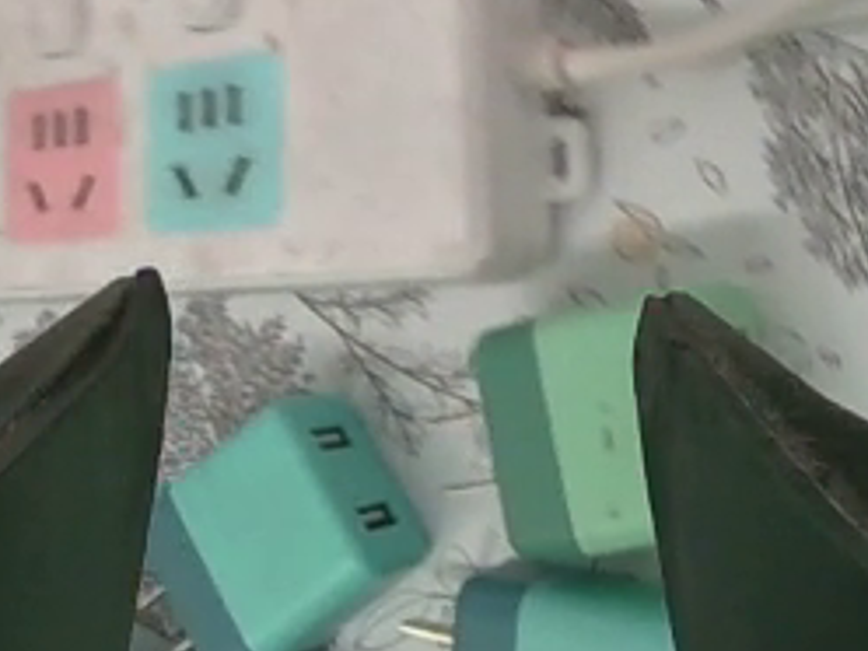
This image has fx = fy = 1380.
1. If you crop this photo from the top edge downward, is the white power strip the last of the two to be cut away, compared with the teal two-port plug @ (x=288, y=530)?
No
2. To get the teal two-port plug centred in the shot as soon as possible, should the camera turn left or right?
Left
3. In top-left-origin pixel coordinates, is the y of the white power strip minus the y of the teal two-port plug positive or negative?
Negative
4. With col = int(2 * x / width), which index would the white power strip get, column 1 or column 0?
Column 0
5. Starting from the centre of the picture, which direction leads toward the white power strip, right or left?
Left
6. To move the teal two-port plug toward the frame edge it is already nearest, should the wrist yaw right or left?
Right
